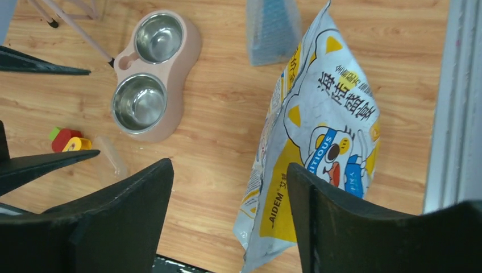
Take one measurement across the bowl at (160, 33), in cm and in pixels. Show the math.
True size ≈ 11.7 cm
Edge pixels: (147, 61), (170, 15)
Apparent size = sqrt((170 - 147)^2 + (61 - 15)^2) = 51 px
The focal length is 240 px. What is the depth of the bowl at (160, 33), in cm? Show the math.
Depth = focal length * true size / apparent size = 240 * 11.7 / 51 = 55.1 cm
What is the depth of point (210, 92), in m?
0.552
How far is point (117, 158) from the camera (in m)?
0.560
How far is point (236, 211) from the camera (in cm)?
50.2
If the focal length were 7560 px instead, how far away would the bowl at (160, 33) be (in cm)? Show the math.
Depth = focal length * true size / apparent size = 7560 * 11.7 / 51 = 1734.4 cm
